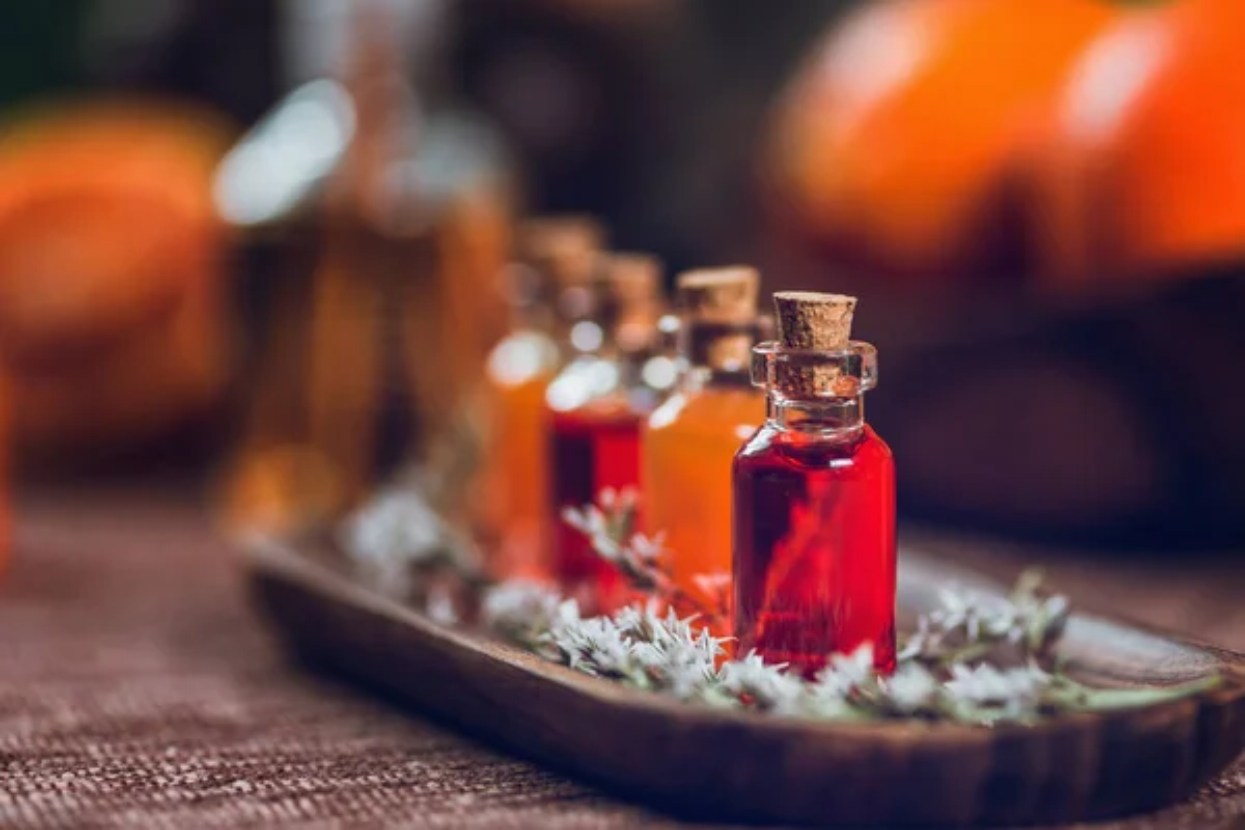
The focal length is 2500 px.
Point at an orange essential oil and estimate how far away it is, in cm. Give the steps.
Location: (702, 426)
Edge pixels: (714, 633), (727, 268)
Size in pixels = √((727 − 714)² + (633 − 268)²) = 365 px
Actual size ≈ 5.0 cm
Depth = focal length × actual size ÷ size in pixels = 2500 × 5.0 ÷ 365 = 34.2 cm
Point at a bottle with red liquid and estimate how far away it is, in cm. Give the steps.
Location: (812, 496)
Edge pixels: (808, 675), (812, 293)
Size in pixels = √((812 − 808)² + (675 − 293)²) = 382 px
Actual size ≈ 4.8 cm
Depth = focal length × actual size ÷ size in pixels = 2500 × 4.8 ÷ 382 = 31.4 cm
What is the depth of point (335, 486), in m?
0.541
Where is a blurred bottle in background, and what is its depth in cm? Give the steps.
Location: (526, 386)
Edge pixels: (501, 573), (559, 216)
Size in pixels = √((559 − 501)² + (573 − 216)²) = 362 px
Actual size ≈ 6.2 cm
Depth = focal length × actual size ÷ size in pixels = 2500 × 6.2 ÷ 362 = 42.8 cm
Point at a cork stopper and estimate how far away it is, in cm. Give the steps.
Location: (814, 335)
Edge pixels: (810, 291), (816, 395)
Size in pixels = √((816 − 810)² + (395 − 291)²) = 104 px
Actual size ≈ 1.3 cm
Depth = focal length × actual size ÷ size in pixels = 2500 × 1.3 ÷ 104 = 31.2 cm
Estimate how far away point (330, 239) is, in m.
0.535
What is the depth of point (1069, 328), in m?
0.491
